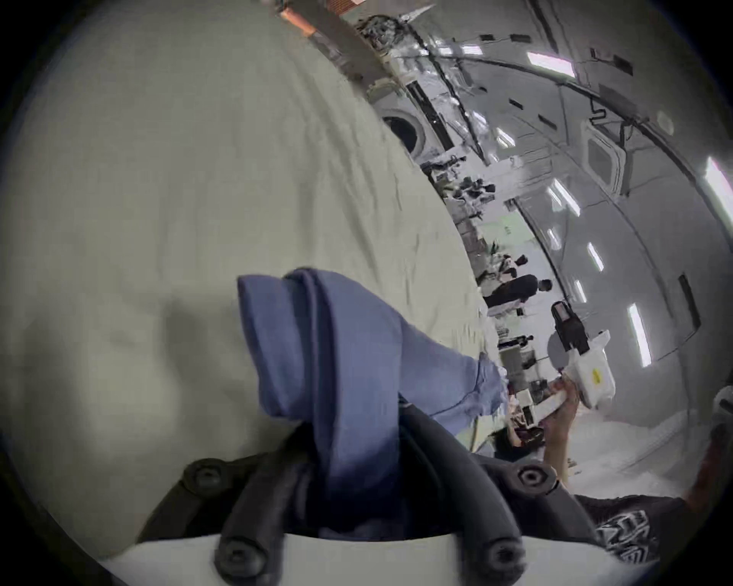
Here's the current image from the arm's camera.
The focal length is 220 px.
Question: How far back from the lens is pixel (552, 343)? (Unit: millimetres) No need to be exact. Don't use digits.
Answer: two thousand nine hundred forty-seven millimetres

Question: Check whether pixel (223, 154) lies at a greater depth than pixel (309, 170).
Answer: no

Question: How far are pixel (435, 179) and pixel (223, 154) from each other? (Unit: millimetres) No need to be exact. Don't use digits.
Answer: seven thousand four hundred twenty-two millimetres

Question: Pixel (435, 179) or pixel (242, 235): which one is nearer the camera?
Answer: pixel (242, 235)

